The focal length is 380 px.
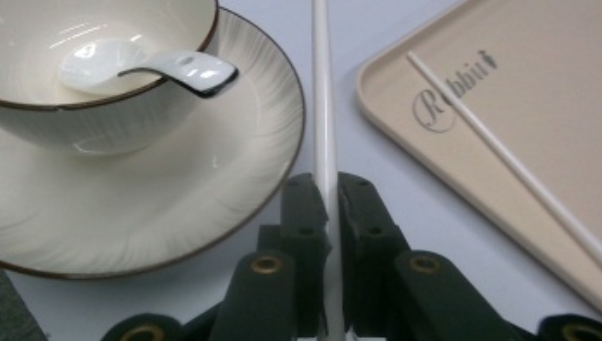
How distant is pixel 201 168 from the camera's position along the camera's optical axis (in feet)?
0.655

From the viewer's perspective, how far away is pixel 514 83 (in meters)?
0.281

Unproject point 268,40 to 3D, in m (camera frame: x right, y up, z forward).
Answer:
(-0.019, 0.077, 0.225)

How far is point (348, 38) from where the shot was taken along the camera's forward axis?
284 millimetres

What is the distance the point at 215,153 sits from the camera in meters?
0.205

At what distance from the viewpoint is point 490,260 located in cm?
20.3

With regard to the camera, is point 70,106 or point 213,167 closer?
point 70,106

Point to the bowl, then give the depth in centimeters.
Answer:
[70,44], 19.4 centimeters

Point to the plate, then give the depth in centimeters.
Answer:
[182,189], 19.2 centimeters

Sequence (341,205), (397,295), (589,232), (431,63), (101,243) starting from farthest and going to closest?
(431,63) → (589,232) → (101,243) → (341,205) → (397,295)

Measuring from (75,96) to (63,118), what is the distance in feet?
0.229

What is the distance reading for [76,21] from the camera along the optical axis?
0.193 metres

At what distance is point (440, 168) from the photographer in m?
0.221

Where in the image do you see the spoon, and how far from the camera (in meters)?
(149, 66), 0.140 meters

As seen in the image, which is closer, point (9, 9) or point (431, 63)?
point (9, 9)

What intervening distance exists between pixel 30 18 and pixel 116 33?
0.127 feet

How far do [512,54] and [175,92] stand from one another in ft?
0.880

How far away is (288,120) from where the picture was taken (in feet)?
0.668

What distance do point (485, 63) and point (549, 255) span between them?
0.501 feet

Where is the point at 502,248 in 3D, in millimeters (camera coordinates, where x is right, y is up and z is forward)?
(111, -43, 208)
